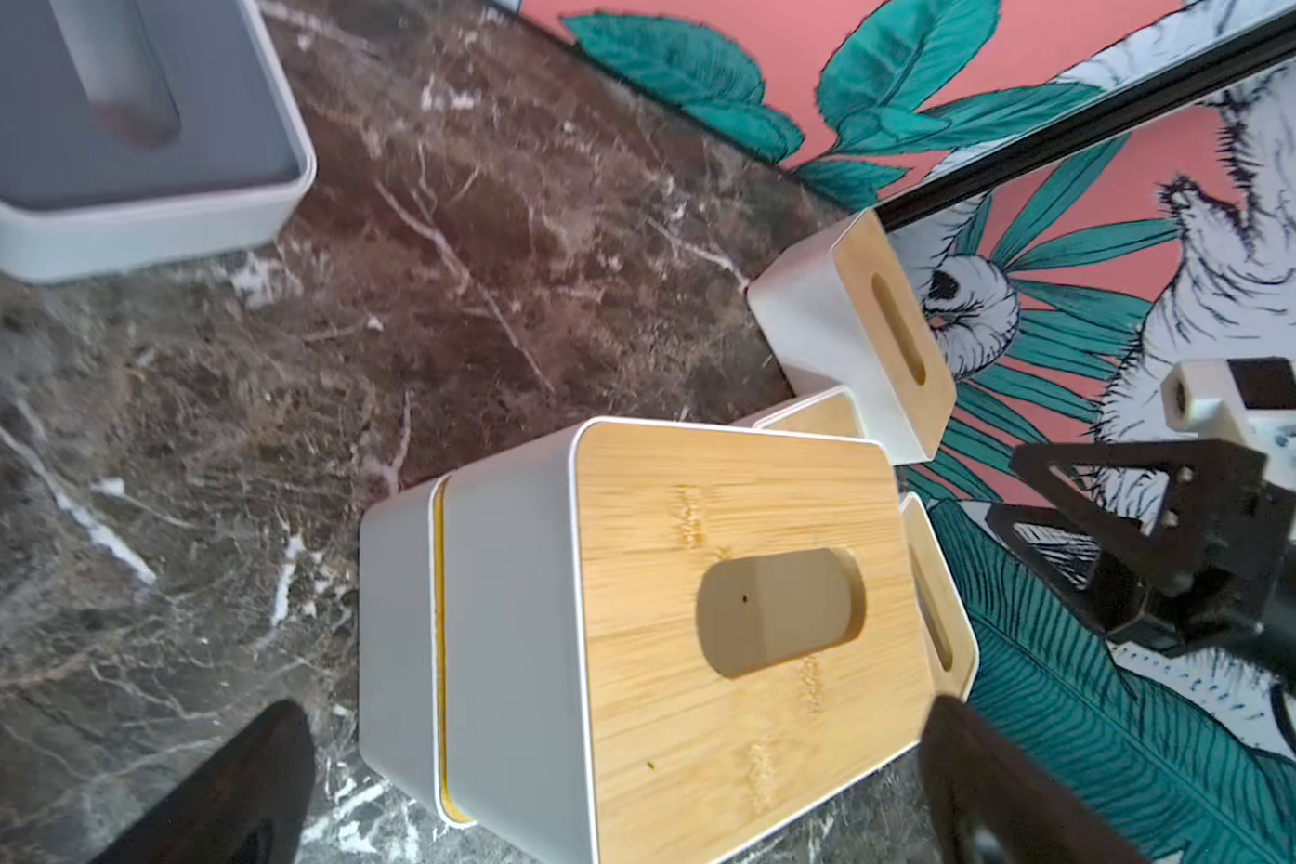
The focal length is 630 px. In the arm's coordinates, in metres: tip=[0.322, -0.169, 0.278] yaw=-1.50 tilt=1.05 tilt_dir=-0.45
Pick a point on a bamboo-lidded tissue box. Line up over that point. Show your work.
Bamboo-lidded tissue box: at (690, 665)
Spot straight below the gripper: (229, 674)
Gap right in the picture ≈ 0.094 m
Gap up in the picture ≈ 0.005 m
Picture right, in the arm's axes = (cos(yaw), sin(yaw)) = (cos(-1.50), sin(-1.50)) = (0.071, -0.997)
Picture up, in the arm's axes = (-sin(yaw), cos(yaw)) = (0.997, 0.071)
Move = gap right × picture right + gap up × picture up = 0.094 × (0.071, -0.997) + 0.005 × (0.997, 0.071) = (0.012, -0.093) m
Goal = tip + move = (0.322, -0.169) + (0.012, -0.093) = (0.334, -0.262) m
Distance to move = √(0.012² + (-0.093)²) = 0.094 m
Lined up to begin with (within 0.02 m)? 0.094 ≥ 0.02, so no
